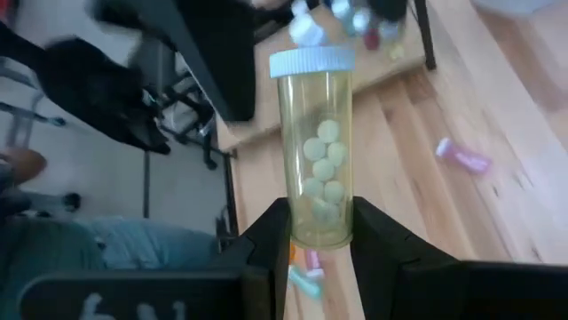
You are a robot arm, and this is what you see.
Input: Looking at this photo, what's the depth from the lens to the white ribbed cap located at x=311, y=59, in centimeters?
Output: 8.1 centimeters
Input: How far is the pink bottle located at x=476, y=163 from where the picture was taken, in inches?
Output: 14.6 inches
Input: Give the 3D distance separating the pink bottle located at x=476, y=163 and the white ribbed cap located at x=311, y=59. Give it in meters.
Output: 0.377 meters
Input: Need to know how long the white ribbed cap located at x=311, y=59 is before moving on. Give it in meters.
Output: 0.026 meters
